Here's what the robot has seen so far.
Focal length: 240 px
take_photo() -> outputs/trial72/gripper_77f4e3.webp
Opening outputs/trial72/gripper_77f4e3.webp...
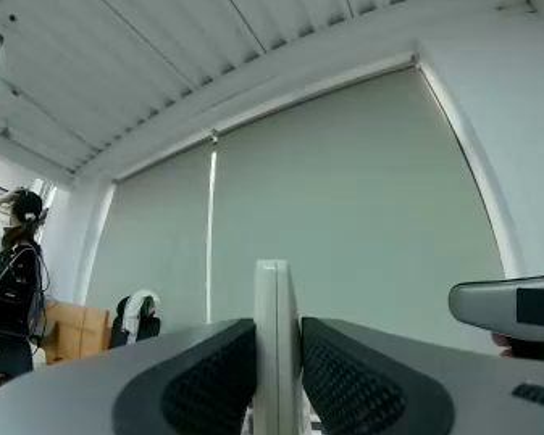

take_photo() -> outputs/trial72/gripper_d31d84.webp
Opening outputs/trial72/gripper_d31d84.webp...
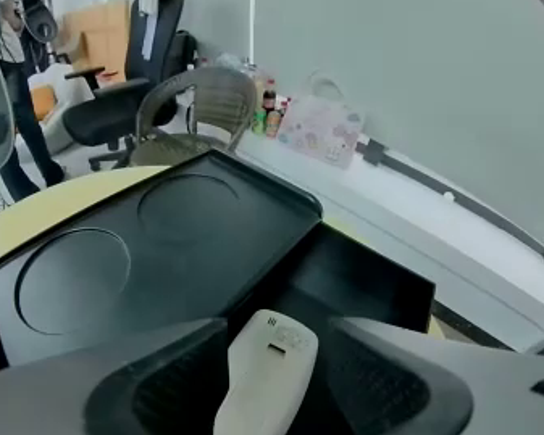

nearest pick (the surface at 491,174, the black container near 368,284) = The black container near 368,284.
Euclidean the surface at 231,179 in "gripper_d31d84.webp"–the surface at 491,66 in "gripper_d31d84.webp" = 1.0 m.
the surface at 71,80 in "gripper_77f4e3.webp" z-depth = 2.1 m.
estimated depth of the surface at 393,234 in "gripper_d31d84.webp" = 0.9 m.
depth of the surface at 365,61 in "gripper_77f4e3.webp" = 1.7 m.
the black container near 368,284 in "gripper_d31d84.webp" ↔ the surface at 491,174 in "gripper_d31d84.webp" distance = 1.0 m.
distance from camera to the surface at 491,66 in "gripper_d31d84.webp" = 0.6 m.
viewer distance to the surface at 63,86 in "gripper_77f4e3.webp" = 2.1 m.
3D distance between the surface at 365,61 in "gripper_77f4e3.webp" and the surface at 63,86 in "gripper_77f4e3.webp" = 3.3 m.
